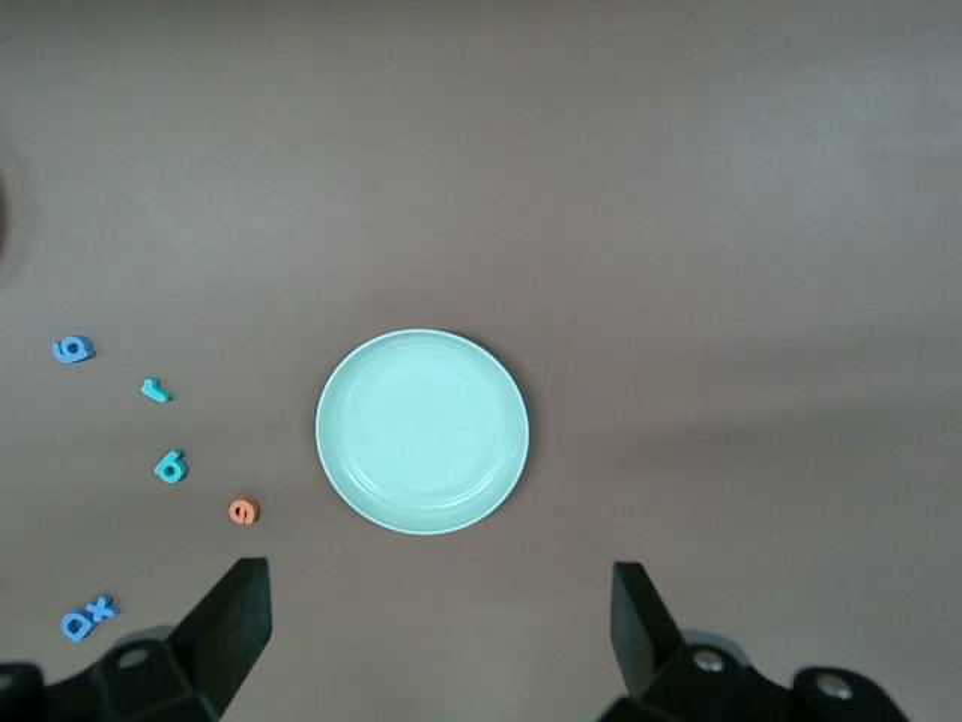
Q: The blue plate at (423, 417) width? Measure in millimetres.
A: ~198mm
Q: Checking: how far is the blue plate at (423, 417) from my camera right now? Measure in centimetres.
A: ~55.9cm
